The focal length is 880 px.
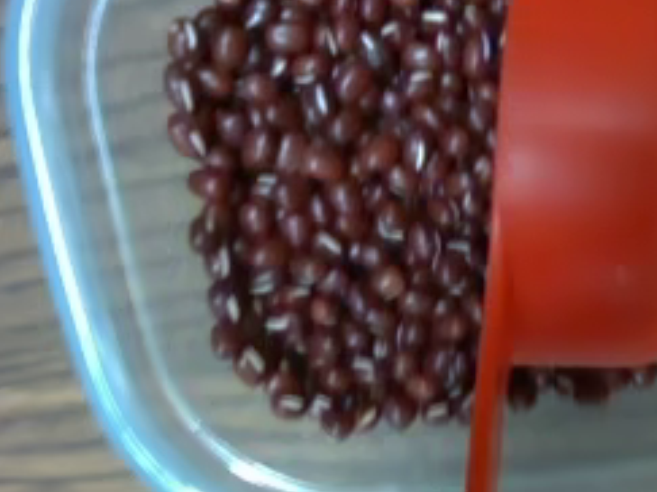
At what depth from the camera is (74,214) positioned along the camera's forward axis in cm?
21.8

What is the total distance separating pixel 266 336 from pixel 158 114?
6.8cm

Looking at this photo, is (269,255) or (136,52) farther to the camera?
(136,52)

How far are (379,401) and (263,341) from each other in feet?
0.080

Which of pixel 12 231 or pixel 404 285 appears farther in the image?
pixel 12 231

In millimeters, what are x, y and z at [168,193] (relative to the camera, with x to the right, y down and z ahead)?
(-35, -12, 214)

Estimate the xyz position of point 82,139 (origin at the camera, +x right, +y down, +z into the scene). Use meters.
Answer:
(-0.054, -0.024, 0.216)

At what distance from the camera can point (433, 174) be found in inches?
6.15

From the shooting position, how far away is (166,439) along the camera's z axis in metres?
0.223

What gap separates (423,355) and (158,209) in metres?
0.082

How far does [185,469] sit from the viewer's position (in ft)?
0.733

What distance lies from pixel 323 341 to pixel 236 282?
0.019 meters

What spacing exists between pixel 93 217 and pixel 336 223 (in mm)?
78

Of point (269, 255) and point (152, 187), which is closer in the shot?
point (269, 255)

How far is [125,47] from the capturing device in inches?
8.33

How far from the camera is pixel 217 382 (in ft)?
0.714

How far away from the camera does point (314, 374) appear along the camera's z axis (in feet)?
0.550

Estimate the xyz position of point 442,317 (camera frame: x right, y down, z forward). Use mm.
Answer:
(21, 13, 159)

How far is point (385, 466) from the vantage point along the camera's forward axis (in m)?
0.211

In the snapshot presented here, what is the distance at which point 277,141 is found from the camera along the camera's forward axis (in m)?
0.162
